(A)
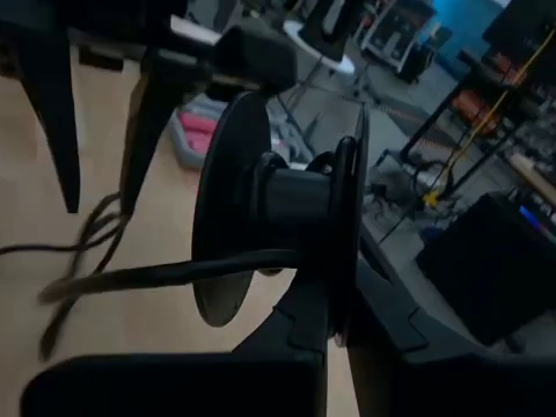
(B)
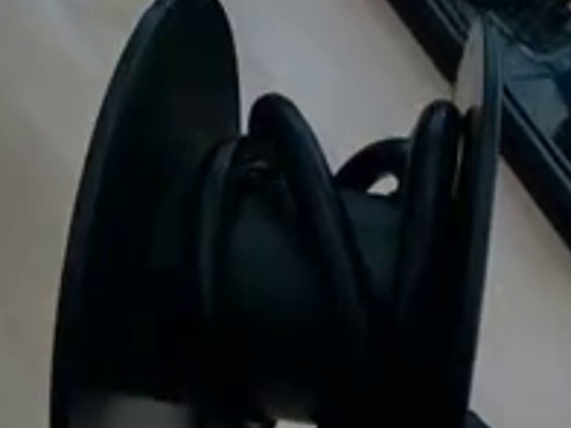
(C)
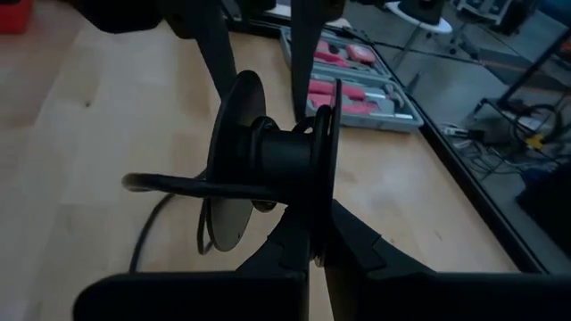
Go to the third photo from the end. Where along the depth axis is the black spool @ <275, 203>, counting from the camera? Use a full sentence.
Measured from the camera, the black spool @ <275, 203> is 10.7 centimetres away.

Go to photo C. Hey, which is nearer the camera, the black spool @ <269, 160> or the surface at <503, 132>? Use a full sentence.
Comparing the black spool @ <269, 160> and the surface at <503, 132>, the smaller distance from the camera belongs to the black spool @ <269, 160>.

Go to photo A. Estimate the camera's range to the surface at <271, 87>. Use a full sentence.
The distance between the lens and the surface at <271, 87> is 21.0 centimetres.

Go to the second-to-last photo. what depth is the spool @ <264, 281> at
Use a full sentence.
Looking through the camera, the spool @ <264, 281> is about 11.1 centimetres away.

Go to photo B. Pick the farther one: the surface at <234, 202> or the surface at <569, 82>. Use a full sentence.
Between the surface at <234, 202> and the surface at <569, 82>, the greater distance from the camera belongs to the surface at <569, 82>.

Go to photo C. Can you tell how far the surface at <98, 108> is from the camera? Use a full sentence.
Relative to the camera, the surface at <98, 108> sits at a depth of 31.6 centimetres.

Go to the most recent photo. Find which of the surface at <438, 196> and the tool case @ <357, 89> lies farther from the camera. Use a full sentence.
Of the surface at <438, 196> and the tool case @ <357, 89>, the one sitting further away is the tool case @ <357, 89>.

